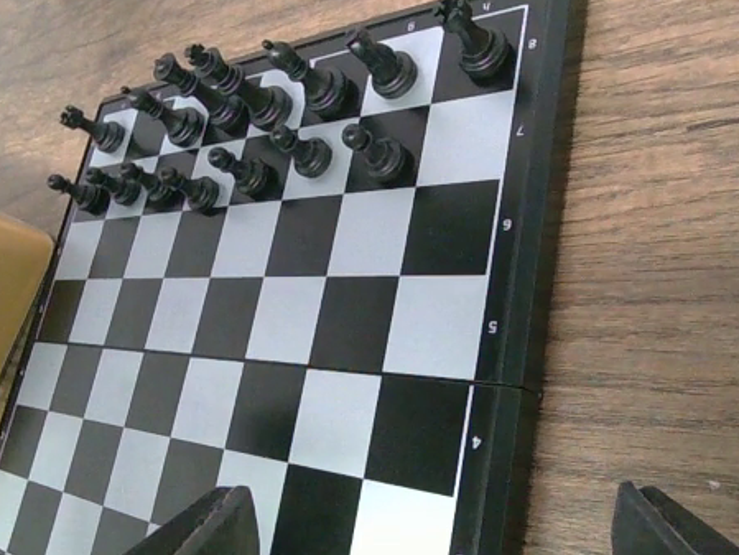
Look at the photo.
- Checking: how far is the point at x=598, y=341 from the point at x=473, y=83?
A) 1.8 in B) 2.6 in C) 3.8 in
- C
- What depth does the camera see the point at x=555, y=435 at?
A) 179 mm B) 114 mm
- A
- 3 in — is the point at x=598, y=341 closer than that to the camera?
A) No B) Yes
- A
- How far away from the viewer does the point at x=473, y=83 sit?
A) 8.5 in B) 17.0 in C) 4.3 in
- A
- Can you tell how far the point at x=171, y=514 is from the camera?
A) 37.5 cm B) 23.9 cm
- B
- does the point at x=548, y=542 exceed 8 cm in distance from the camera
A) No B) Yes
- B
